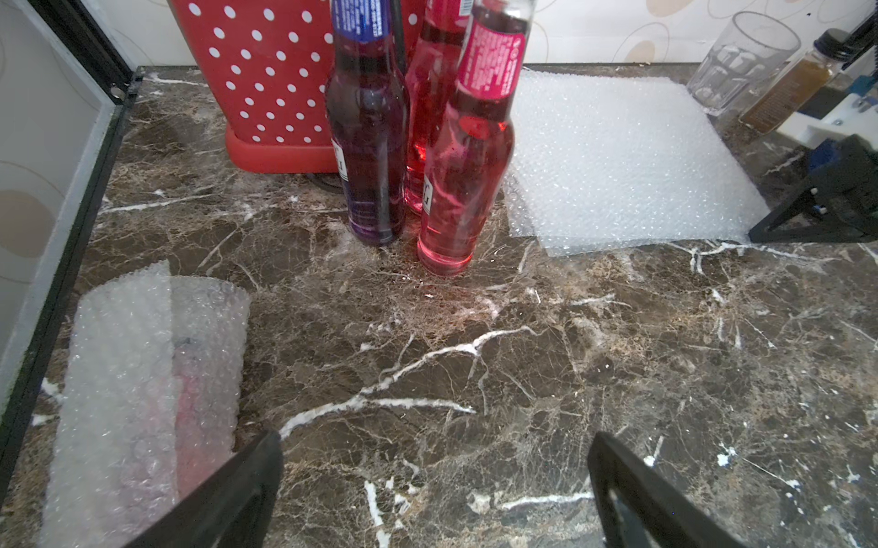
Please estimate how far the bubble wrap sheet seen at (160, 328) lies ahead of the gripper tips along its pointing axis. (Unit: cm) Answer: 9.1 centimeters.
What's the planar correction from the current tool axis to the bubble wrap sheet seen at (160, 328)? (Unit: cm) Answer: Left: 16.8 centimeters; down: 2.4 centimeters.
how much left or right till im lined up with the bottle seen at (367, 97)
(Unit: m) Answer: Left: 0.039 meters.
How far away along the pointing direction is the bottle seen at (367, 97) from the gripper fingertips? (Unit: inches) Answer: 5.4 inches.
